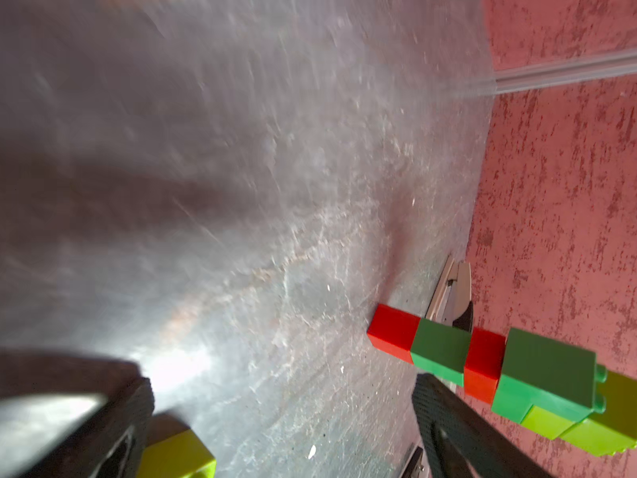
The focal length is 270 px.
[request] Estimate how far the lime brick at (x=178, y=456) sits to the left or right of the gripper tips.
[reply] Left: 4.0 cm.
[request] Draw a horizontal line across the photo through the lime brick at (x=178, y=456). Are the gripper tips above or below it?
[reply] Above.
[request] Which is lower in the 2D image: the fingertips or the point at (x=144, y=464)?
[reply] The point at (x=144, y=464).
